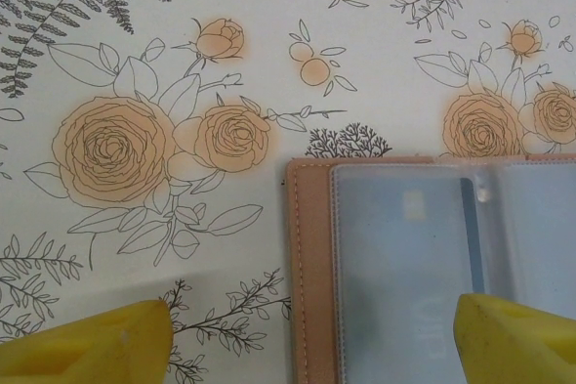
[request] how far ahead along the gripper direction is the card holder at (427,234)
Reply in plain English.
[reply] Moving straight along its axis, the tool tip reaches the level of the card holder at (427,234) after 1.8 in.
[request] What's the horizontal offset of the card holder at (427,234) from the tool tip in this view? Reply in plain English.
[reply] The left/right displacement of the card holder at (427,234) relative to the tool tip is 1.7 in to the right.
